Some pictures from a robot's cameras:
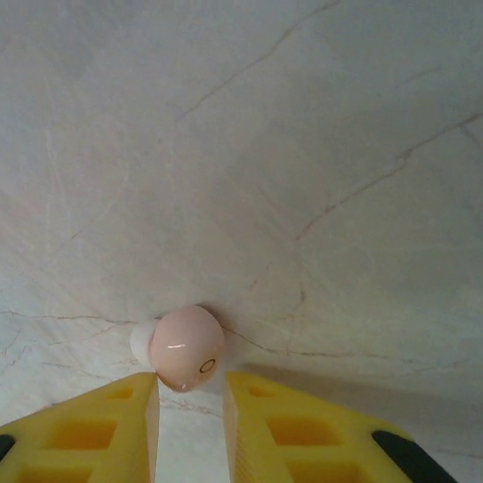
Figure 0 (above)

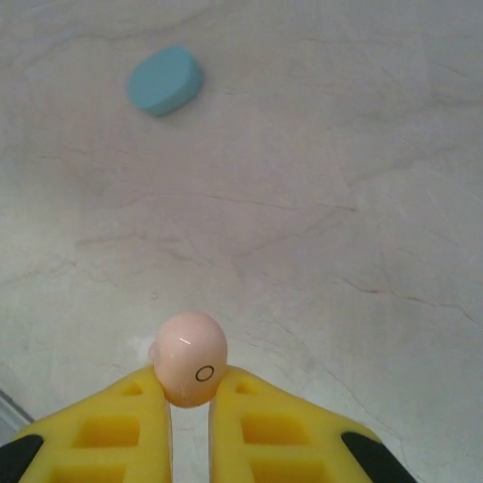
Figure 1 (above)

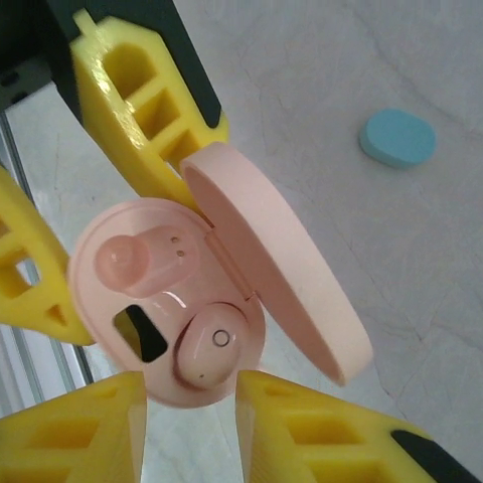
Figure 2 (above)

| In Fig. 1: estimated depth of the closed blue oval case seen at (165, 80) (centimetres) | 30.1 |
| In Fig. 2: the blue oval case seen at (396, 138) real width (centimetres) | 6.1 |
